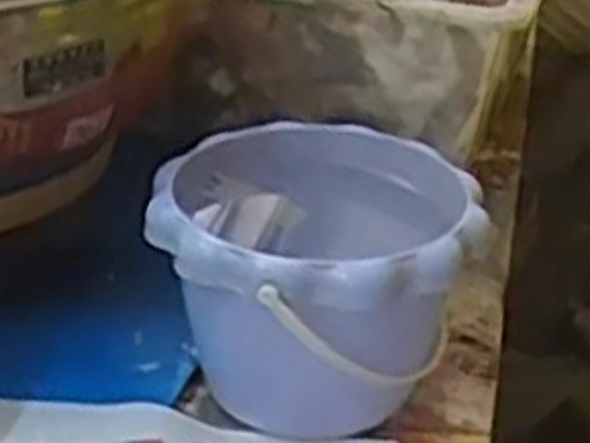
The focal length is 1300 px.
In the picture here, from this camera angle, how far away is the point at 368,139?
0.675 m

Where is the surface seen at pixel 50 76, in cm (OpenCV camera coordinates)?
(-11.2, -6.6, 59.8)

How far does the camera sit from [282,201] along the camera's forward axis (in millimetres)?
672

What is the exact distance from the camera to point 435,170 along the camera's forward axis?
0.659m

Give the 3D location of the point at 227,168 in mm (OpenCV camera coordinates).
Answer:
(-34, -27, 666)

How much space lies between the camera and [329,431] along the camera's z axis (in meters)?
0.625

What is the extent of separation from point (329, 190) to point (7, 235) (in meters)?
0.169

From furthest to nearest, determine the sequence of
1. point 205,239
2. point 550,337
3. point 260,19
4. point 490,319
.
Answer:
1. point 550,337
2. point 260,19
3. point 490,319
4. point 205,239

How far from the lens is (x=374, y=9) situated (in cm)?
78.7

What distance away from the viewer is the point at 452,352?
0.707 metres

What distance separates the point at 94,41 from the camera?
0.601 metres

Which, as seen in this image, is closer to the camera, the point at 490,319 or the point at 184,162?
the point at 184,162

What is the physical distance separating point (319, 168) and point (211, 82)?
0.215 meters

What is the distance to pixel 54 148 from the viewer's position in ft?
2.056

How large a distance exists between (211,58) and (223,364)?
0.960 ft

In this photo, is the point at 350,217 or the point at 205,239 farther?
the point at 350,217

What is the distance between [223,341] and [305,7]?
270 millimetres

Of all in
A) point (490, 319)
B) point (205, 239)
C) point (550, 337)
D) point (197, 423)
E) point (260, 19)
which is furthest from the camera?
point (550, 337)

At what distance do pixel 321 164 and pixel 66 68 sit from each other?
0.488 ft

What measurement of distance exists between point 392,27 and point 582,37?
1.439 metres

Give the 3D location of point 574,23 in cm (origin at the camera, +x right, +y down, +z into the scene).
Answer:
(46.1, -32.6, 214.3)

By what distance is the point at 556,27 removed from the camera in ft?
7.099
